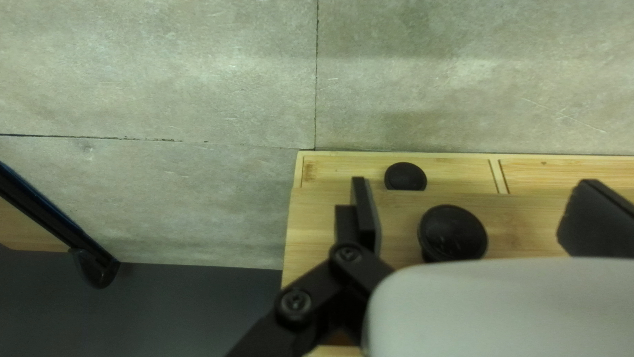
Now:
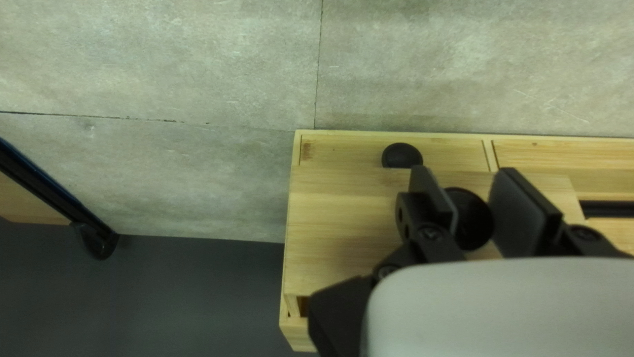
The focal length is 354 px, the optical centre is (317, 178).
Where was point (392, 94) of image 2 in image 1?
[394, 106]
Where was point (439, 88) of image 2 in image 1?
[444, 99]
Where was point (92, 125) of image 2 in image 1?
[91, 147]
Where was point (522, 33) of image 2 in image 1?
[528, 37]
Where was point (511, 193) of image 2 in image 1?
on the gripper
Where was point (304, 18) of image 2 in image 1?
[299, 28]
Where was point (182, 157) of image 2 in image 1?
[182, 178]
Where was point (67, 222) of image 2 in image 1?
[66, 249]
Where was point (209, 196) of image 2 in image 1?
[210, 220]
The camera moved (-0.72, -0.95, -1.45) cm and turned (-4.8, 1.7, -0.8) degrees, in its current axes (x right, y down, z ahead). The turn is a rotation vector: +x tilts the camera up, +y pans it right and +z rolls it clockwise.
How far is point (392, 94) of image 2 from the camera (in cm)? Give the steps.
In image 1: (394, 106)
Lens distortion: small
With the camera's turn undone = (394, 106) rotated by (4.8, -1.7, 0.8) degrees = (386, 76)
Shift in y = 76 − 94 = -18 px
Pixels from centre = 76 − 178 = -102 px
Depth = (focal length × move down − pixels from centre × move ahead) ÷ shift = (354 × (-0.95) − (-102) × (-1.45)) ÷ (-18) = (-336.3 − 147.9) ÷ (-18) = -484.2 ÷ (-18) = 26.9 cm
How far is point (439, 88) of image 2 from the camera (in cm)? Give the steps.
In image 1: (444, 99)
Lens distortion: small
With the camera's turn undone = (444, 99) rotated by (4.8, -1.7, 0.8) degrees = (436, 70)
Shift in y = 70 − 88 = -18 px
Pixels from centre = 70 − 178 = -108 px
Depth = (focal length × move down − pixels from centre × move ahead) ÷ shift = (354 × (-0.95) − (-108) × (-1.45)) ÷ (-18) = (-336.3 − 156.6) ÷ (-18) = -492.9 ÷ (-18) = 27.4 cm
